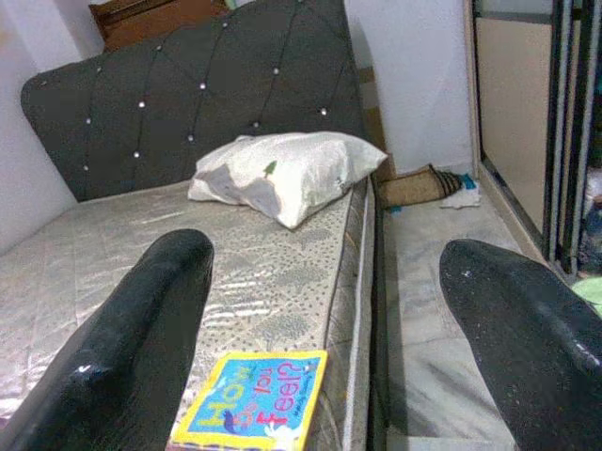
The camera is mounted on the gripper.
Can you tell me which is farther away, point (537, 376) or point (198, 418)?
A) point (198, 418)
B) point (537, 376)
A
How far does the camera sit from point (229, 286)?
A) 118 centimeters
B) 58 centimeters
C) 41 centimeters
D) 83 centimeters
D
Which sits further from the lens, point (443, 346) or point (225, 182)?
A) point (443, 346)
B) point (225, 182)
B
how about point (149, 258), is it farther than 20 centimeters from the camera
A) Yes
B) No
B
How much distance separates the camera from point (565, 19)?
A) 81 centimeters
B) 19 centimeters
C) 39 centimeters
A
